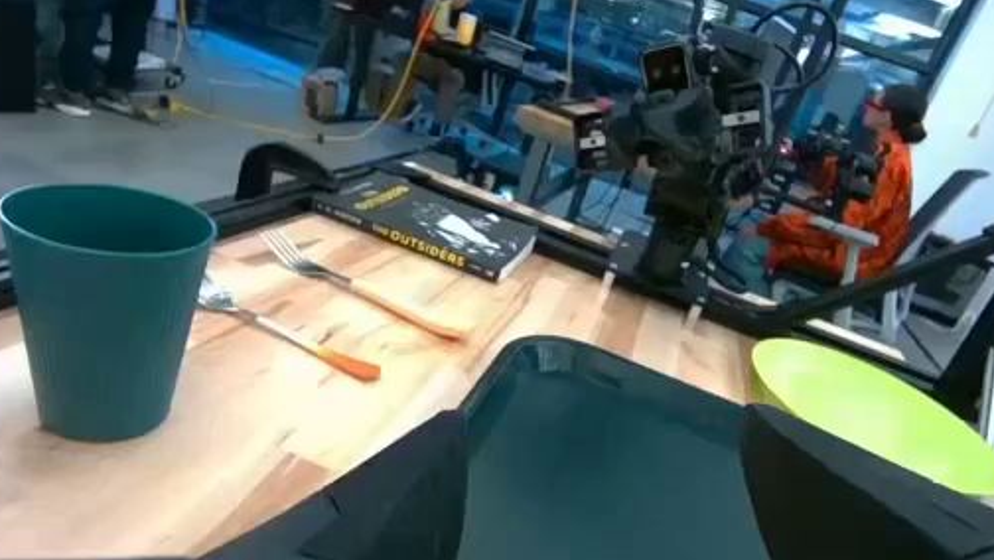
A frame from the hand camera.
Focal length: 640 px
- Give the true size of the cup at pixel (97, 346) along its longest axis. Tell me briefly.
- Around 121 millimeters long.
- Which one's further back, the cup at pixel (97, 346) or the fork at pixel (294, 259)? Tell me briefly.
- It's the fork.
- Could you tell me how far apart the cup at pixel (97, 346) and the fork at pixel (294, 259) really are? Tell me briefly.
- Roughly 281 millimeters in a straight line.
